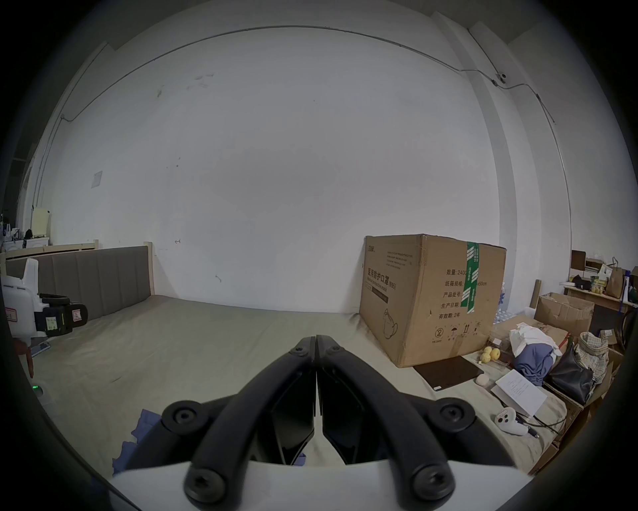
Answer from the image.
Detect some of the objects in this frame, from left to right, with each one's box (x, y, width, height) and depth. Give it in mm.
1. large cardboard box: [360, 234, 146, 133]; 568 mm
2. dark brown flat board: [414, 356, 69, 35]; 507 mm

